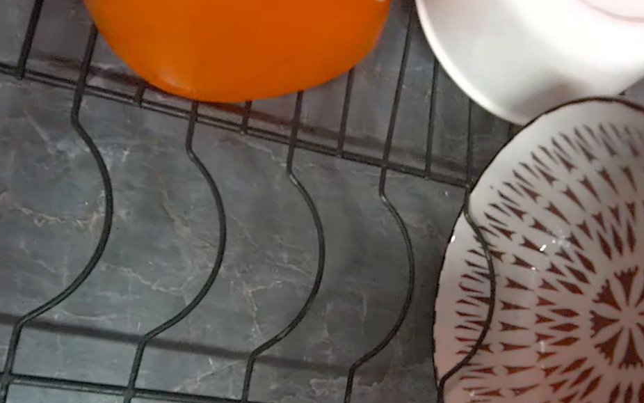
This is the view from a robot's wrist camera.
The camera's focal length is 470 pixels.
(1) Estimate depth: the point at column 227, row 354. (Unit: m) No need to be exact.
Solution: roughly 0.18 m
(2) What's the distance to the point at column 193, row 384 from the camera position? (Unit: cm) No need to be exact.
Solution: roughly 18 cm
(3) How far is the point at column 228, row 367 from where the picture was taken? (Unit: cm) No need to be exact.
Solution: roughly 18 cm
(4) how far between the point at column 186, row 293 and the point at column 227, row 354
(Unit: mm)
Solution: roughly 27 mm
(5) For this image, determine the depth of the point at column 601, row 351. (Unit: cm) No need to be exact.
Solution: roughly 15 cm
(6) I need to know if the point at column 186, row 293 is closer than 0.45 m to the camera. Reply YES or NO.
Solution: YES
